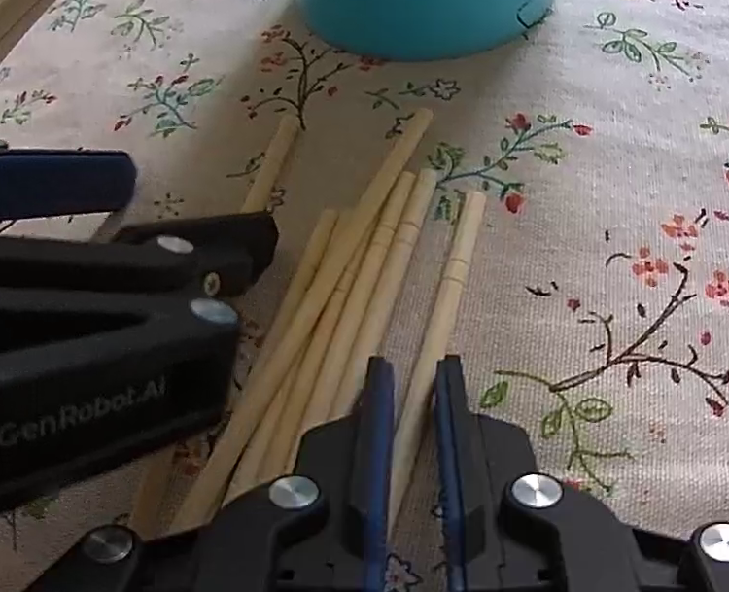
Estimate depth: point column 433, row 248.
15.2 cm
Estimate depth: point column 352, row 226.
15.7 cm
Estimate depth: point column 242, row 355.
14.6 cm
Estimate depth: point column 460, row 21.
17.5 cm
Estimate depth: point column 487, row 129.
16.9 cm
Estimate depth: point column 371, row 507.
8.1 cm
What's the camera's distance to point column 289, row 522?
7.7 cm
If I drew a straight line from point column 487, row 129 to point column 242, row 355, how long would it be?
9.5 cm
